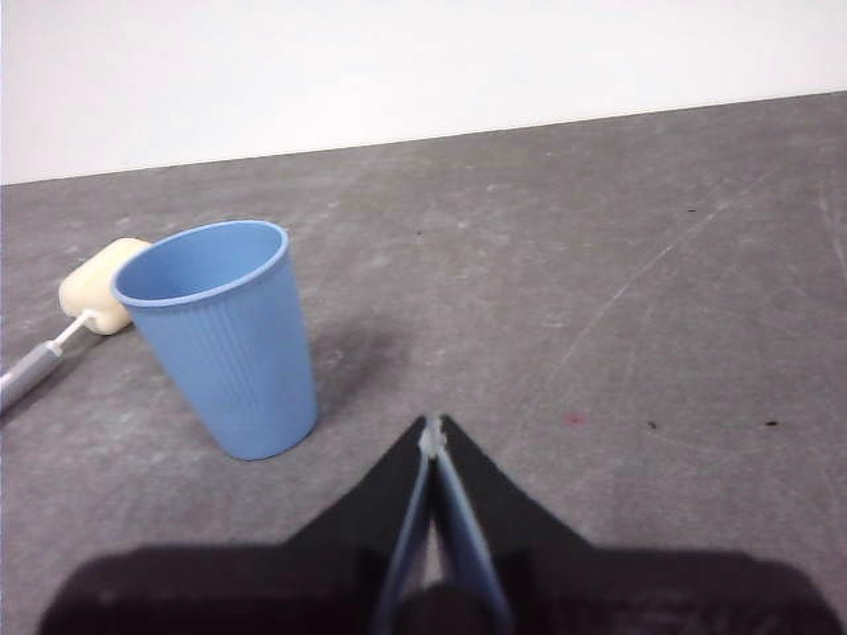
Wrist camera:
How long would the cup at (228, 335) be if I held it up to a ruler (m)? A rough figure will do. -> Around 0.12 m long.
